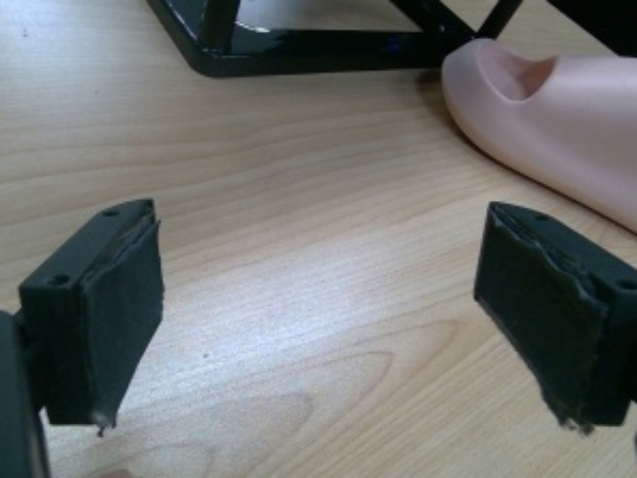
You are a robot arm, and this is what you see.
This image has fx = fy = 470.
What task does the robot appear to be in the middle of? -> It seems to be getting ready to pick something up, with its gripper open and empty.
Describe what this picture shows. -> An open gripper with two dark padded jaws is above a light wood-grain surface, with a glossy black frame and a smooth pale pink object near the top.
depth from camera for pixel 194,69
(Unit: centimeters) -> approx. 24.4 cm
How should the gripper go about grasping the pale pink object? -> Move over to it with the jaws open, then close them gently on its sides without bumping the black frame.
